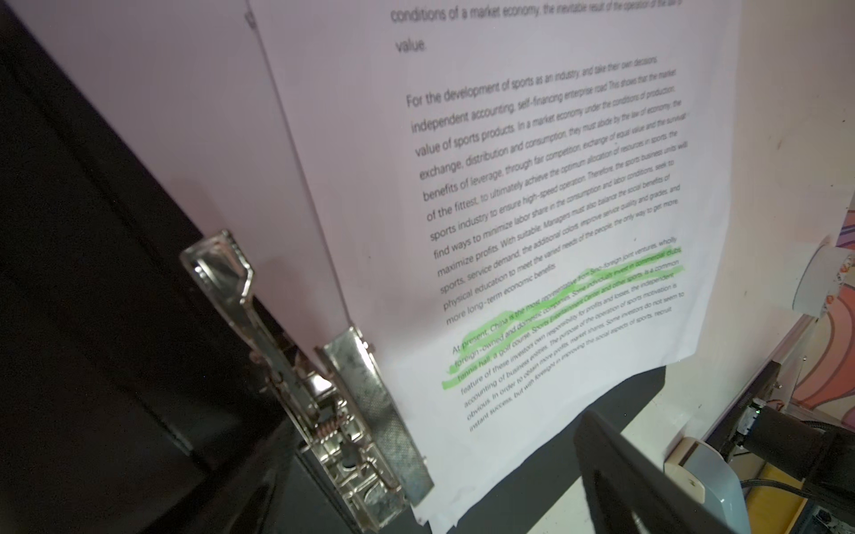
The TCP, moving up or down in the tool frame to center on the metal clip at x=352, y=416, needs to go 0.5 cm up.
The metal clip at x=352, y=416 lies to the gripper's left.
